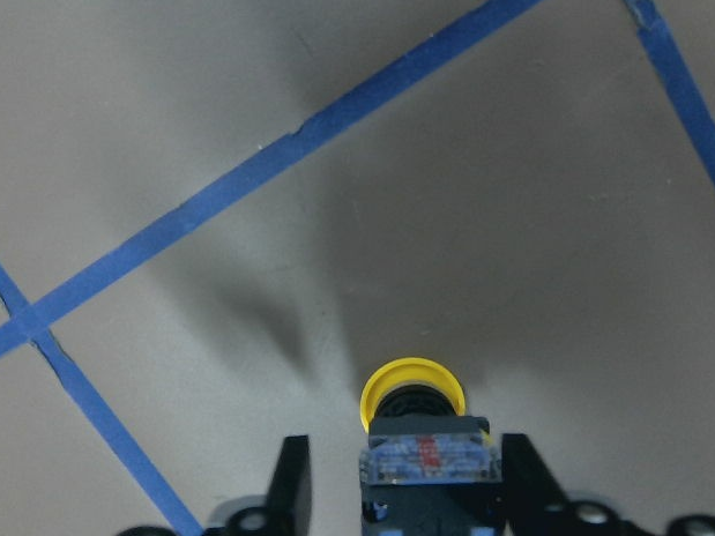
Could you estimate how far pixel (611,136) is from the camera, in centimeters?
18.5 centimeters

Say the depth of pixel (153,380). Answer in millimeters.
203 millimeters

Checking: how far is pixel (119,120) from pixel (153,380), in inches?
3.7 inches

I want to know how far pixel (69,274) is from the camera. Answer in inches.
7.7 inches

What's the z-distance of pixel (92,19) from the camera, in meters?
0.181 meters

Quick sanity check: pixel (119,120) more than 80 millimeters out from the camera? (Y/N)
Y

